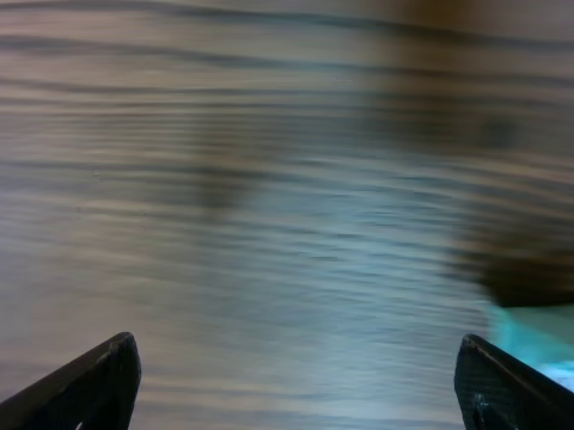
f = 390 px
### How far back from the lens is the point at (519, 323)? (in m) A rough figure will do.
0.11 metres

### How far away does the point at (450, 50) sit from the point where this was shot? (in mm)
79 millimetres

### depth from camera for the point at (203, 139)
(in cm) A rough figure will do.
10 centimetres

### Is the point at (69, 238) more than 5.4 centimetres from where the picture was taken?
yes

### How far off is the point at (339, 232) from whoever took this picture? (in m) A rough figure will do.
0.11 metres

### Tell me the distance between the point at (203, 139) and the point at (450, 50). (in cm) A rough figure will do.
6 centimetres

